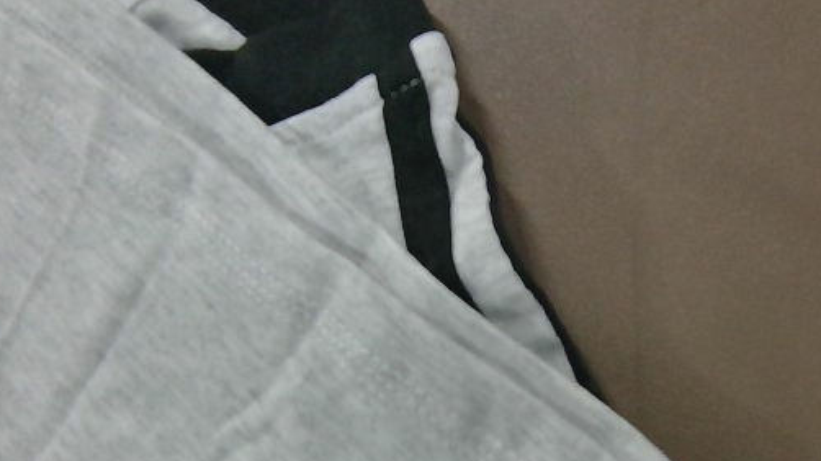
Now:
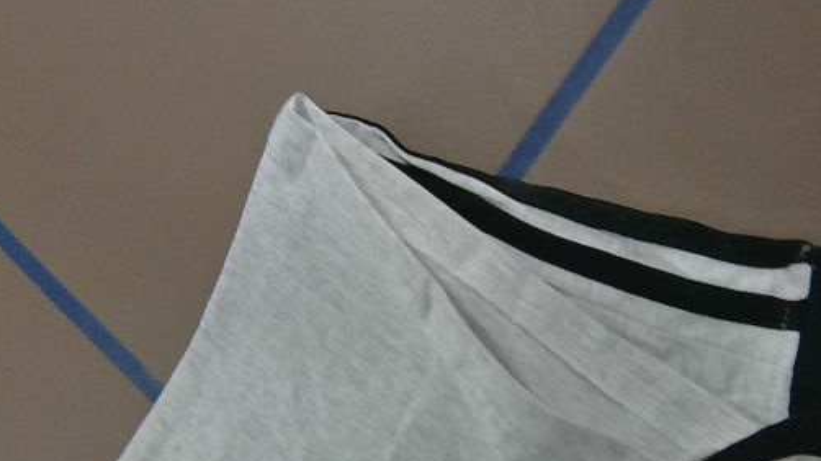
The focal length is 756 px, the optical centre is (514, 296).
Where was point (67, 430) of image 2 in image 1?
out of view
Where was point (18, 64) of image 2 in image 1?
out of view
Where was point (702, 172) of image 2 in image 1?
out of view
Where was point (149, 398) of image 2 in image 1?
out of view
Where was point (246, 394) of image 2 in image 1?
out of view
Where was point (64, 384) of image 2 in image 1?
out of view
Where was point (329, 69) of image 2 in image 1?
out of view
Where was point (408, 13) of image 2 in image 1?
out of view
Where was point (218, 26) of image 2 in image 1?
out of view
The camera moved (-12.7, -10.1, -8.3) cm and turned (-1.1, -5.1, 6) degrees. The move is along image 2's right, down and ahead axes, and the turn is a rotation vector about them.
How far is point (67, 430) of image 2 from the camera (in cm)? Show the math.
In image 1: out of view, so can't triangulate
Depth ≈ 34.8 cm
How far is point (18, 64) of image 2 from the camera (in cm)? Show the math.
In image 1: out of view, so can't triangulate
Depth ≈ 36.9 cm
